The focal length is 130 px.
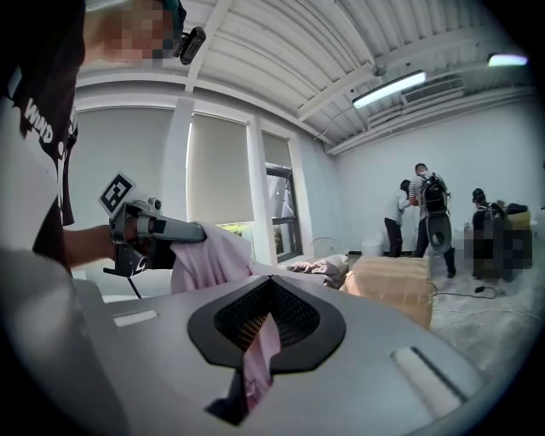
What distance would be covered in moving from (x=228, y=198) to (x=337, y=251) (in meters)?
2.270

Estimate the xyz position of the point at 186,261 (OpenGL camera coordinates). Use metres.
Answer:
(-0.128, -0.072, -0.162)

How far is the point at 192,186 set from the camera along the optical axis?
1161 mm

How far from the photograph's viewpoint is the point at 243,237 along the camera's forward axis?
1.655 meters

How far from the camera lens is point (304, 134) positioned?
222.4 cm

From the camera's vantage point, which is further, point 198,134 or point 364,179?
point 364,179

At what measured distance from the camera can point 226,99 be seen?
1279 mm

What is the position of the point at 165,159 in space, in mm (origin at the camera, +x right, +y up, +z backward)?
(-968, 483, -912)

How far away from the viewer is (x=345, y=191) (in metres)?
2.733

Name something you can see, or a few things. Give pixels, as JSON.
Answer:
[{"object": "cloth", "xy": [255, 358]}]

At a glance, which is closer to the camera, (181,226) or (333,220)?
(181,226)

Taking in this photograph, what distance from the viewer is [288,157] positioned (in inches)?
84.20

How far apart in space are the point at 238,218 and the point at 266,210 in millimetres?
333

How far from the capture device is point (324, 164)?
248.8 centimetres

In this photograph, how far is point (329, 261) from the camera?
1.091 meters

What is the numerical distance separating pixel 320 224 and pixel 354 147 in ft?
6.614

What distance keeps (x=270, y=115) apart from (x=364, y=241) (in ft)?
8.862

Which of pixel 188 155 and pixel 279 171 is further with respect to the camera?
pixel 279 171
